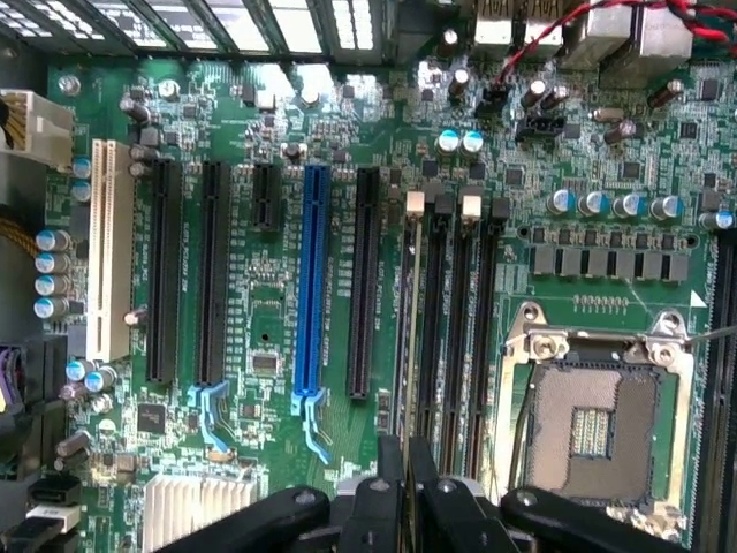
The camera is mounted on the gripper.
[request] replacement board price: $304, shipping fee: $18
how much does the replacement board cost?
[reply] the replacement board costs $304.
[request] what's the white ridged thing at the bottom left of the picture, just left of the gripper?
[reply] it's a heatsink.
[request] camera to the processor socket @ column 599, row 421 distance pls
[reply] 18.2 cm.
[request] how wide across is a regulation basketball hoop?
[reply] it's 18 inches across, or about 46 cm.
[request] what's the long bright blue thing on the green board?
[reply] it's an expansion card slot.
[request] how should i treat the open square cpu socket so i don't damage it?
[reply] keep fingers and tools off the tiny contacts inside, since they bend easily.
[request] Work out how far the surface at column 617, row 164 is from the surface at column 101, row 464.
[reply] 24.8 cm.
[request] What is the direct line distance between the processor socket @ column 599, row 421 and the surface at column 211, row 63?
[reply] 21.5 cm.
